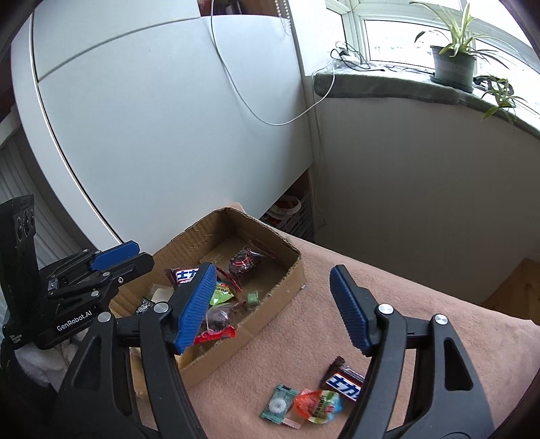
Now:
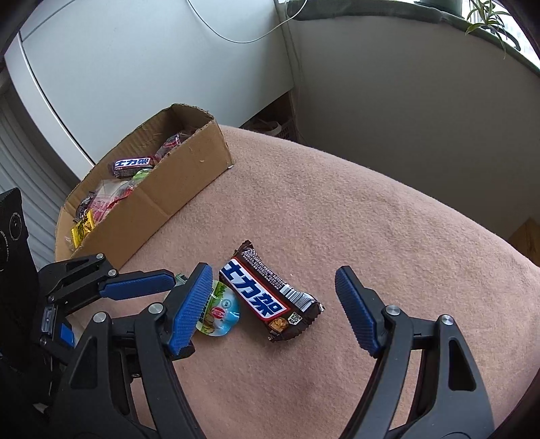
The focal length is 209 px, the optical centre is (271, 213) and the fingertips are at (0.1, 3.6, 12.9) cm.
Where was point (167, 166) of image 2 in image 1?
[266, 304]
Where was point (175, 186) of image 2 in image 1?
[266, 315]
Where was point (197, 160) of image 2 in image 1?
[285, 292]
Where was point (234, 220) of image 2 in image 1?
[321, 339]
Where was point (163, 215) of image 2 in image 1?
[250, 336]
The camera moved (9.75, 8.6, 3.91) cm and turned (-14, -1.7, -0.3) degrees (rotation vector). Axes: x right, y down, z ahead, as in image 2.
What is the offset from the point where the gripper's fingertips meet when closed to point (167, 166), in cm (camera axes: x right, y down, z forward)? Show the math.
Match in image 1: (266, 304)
Lens distortion: too large to triangulate
Depth ≈ 17.5 cm
Right of the camera ≈ -9.7 cm
Down from the camera ≈ -4.4 cm
From the fingertips = (right, down, depth) - fingertips = (-9.7, -4.4, 17.5) - (0.1, 3.6, 12.9) = (-9.8, -8.0, 4.6) cm
Between the fingers? no
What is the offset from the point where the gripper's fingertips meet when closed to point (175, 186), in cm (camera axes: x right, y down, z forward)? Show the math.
Match in image 1: (266, 315)
Lens distortion: too large to triangulate
Depth ≈ 19.4 cm
Right of the camera ≈ -9.7 cm
Down from the camera ≈ -2.7 cm
From the fingertips = (right, down, depth) - fingertips = (-9.7, -2.7, 19.4) - (0.1, 3.6, 12.9) = (-9.8, -6.3, 6.5) cm
Between the fingers? no
